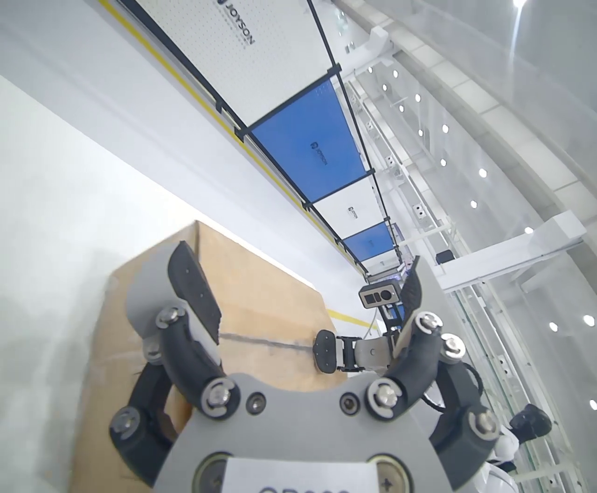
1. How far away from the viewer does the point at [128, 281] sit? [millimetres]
246 mm
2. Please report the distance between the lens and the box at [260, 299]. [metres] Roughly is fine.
0.28 m
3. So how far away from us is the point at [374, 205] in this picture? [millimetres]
3659 mm
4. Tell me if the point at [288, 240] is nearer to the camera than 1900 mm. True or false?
false
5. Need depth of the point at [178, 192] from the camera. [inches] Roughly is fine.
52 in
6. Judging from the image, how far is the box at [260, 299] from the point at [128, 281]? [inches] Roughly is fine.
6 in
